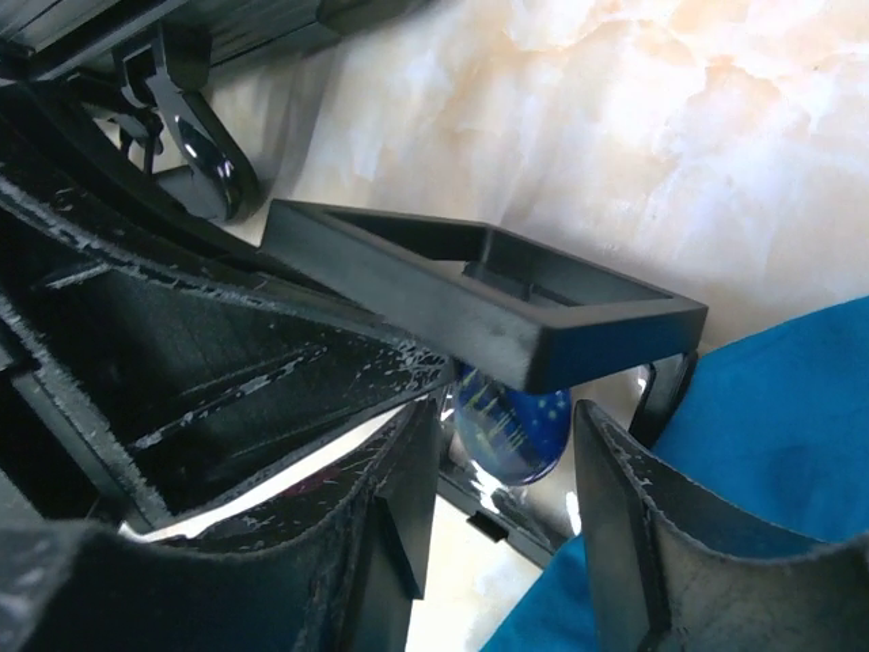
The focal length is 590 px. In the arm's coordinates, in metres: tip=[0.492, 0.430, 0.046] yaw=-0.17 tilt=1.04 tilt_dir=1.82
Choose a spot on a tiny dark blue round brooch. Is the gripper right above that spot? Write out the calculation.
Tiny dark blue round brooch: pixel (512, 420)
Going straight down, the gripper lands at: (505, 410)
Gap right in the picture ≈ 0.002 m
Gap up in the picture ≈ -0.003 m
Picture right, in the arm's axes = (cos(yaw), sin(yaw)) = (cos(-0.17), sin(-0.17)) = (0.986, -0.169)
Picture up, in the arm's axes = (-sin(yaw), cos(yaw)) = (0.169, 0.986)
Move = gap right * picture right + gap up * picture up = 0.002 * (0.986, -0.169) + (-0.003) * (0.169, 0.986) = (0.001, -0.003) m
New position = tip + move = (0.492, 0.430) + (0.001, -0.003) = (0.493, 0.427) m
Distance to move = sqrt(0.001^2 + (-0.003)^2) = 0.003 m
Lined up (within 0.02 m)? 0.003 < 0.02, so yes
